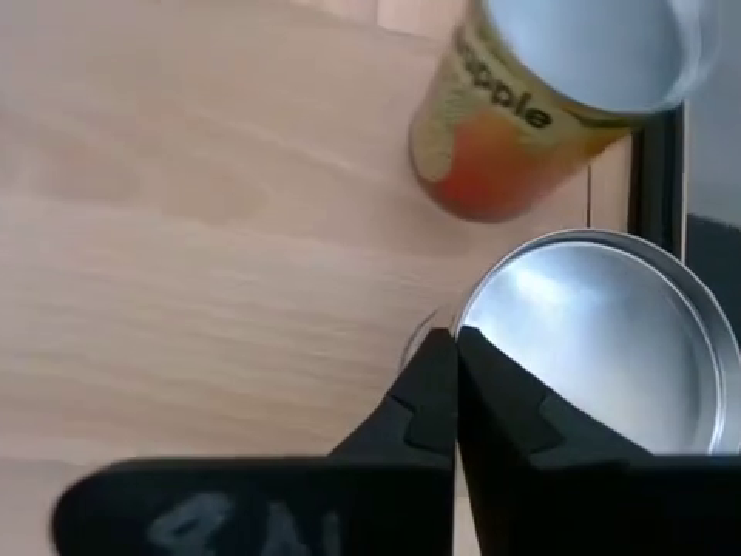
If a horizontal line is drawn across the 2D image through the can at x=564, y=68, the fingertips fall below it.
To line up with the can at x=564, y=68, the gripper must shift right.
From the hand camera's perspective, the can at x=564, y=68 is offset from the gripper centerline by 0.060 m up.
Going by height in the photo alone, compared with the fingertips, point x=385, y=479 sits lower.
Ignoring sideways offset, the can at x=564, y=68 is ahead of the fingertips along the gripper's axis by 0.043 m.
